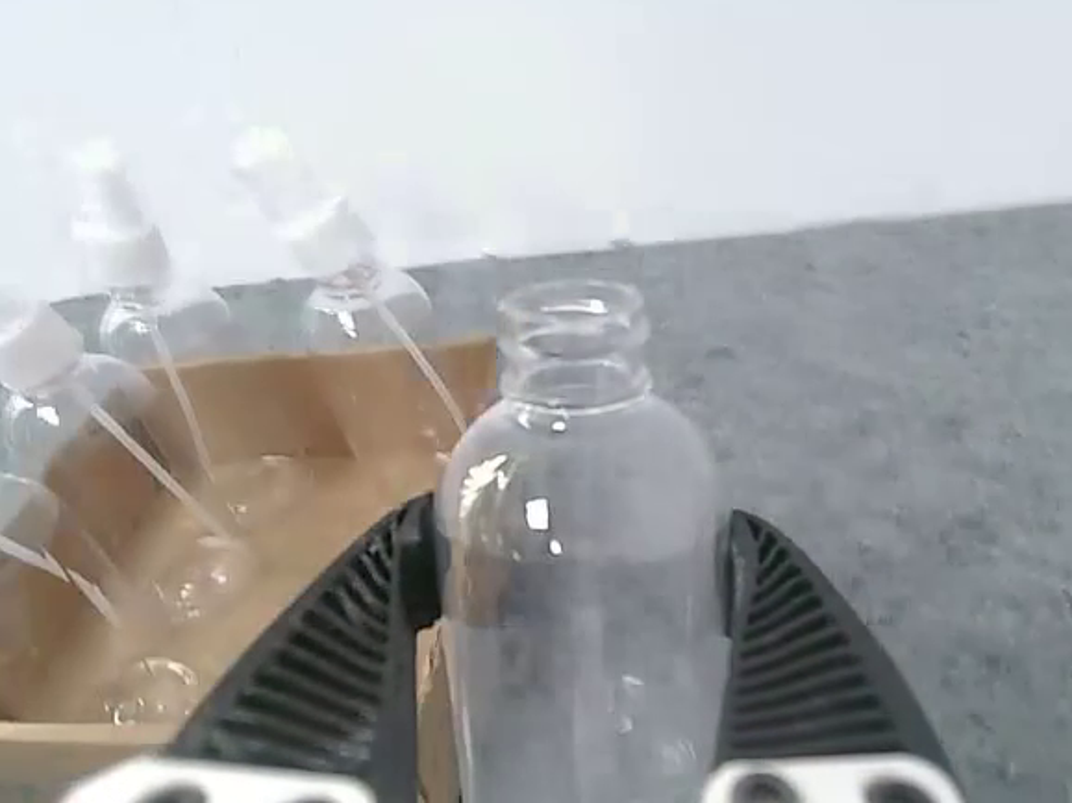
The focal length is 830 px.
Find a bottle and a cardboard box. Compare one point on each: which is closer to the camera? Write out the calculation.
Bottle: at (582, 524), depth ≈ 12.1 cm
Cardboard box: at (356, 419), depth ≈ 33.6 cm
Comparison: 12.1 < 33.6
Closer to the camera: bottle
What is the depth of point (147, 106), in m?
0.406
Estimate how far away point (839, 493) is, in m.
0.288
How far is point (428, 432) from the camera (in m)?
0.336
